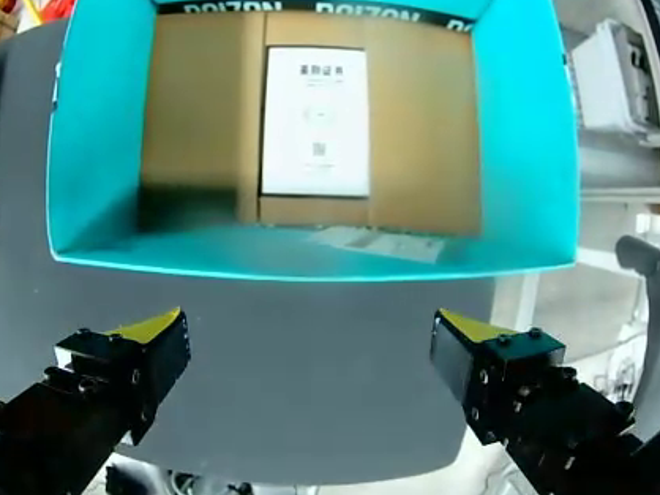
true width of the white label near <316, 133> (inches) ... 4.3
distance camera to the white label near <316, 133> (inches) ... 13.6
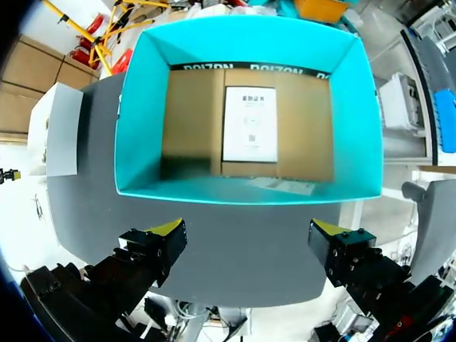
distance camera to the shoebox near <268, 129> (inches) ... 13.6
